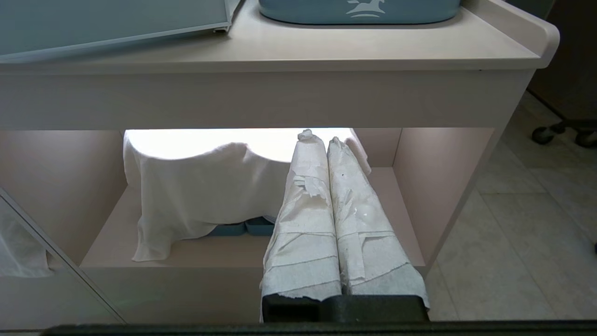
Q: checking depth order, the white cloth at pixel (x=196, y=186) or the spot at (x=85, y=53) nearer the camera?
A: spot at (x=85, y=53)
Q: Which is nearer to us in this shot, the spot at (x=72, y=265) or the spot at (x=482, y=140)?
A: spot at (x=482, y=140)
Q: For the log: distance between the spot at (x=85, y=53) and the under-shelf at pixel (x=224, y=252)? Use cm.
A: 49.3
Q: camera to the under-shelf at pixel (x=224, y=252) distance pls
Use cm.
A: 72.3
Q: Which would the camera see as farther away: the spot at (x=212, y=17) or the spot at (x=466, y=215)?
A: spot at (x=466, y=215)
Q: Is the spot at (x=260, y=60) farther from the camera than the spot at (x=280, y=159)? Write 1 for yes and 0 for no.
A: 0
